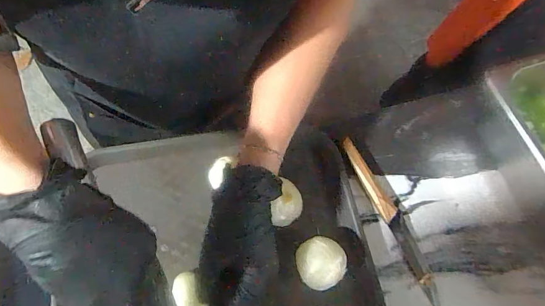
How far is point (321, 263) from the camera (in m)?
0.357
